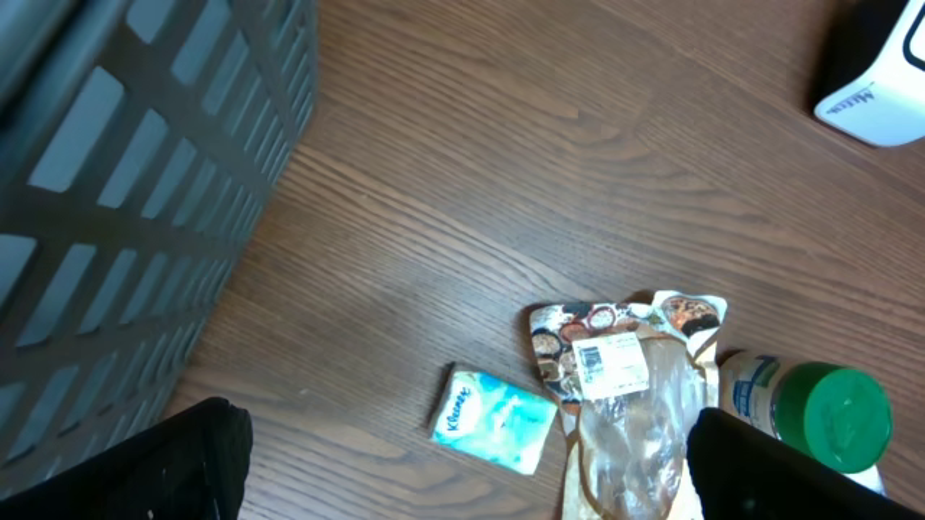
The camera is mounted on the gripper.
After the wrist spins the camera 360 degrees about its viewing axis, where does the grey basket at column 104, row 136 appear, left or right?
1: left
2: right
1
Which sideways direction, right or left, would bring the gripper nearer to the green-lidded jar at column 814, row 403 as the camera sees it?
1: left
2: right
2
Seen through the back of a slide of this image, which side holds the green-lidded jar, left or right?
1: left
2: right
1
